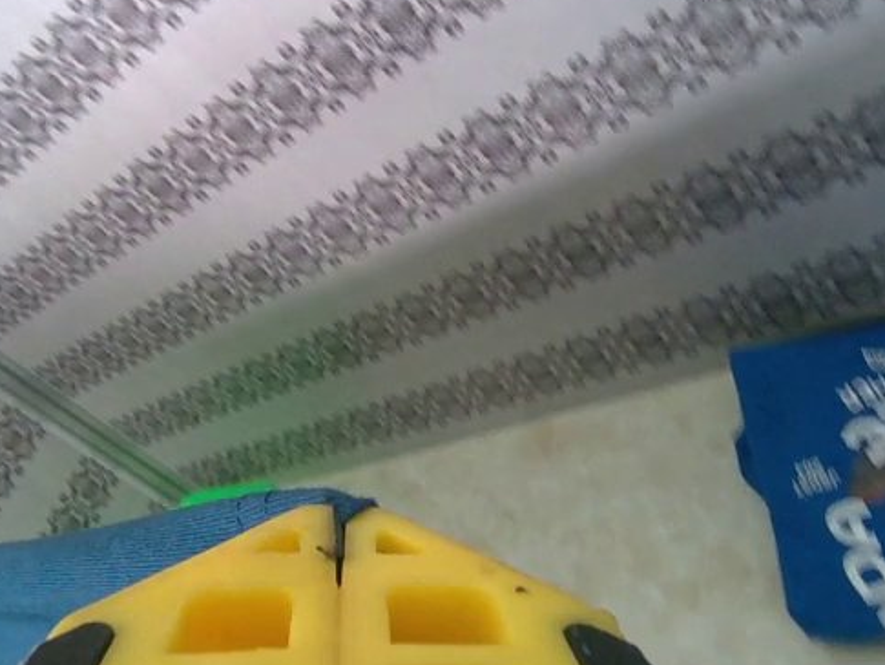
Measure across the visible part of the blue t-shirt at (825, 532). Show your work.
Real size: about 22.5 cm
Edges: (825, 331), (825, 642)
Size in the image = 642 - 331 = 311 px
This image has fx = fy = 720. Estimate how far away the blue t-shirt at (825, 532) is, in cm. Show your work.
Distance from the camera = focal length * real size / size in the image = 720 * 22.5 / 311 = 52.1 cm
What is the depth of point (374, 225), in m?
0.678
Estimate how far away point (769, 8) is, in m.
0.468
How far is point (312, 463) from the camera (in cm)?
101.1
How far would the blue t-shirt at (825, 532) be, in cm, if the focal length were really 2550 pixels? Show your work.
Distance from the camera = focal length * real size / size in the image = 2550 * 22.5 / 311 = 184.5 cm
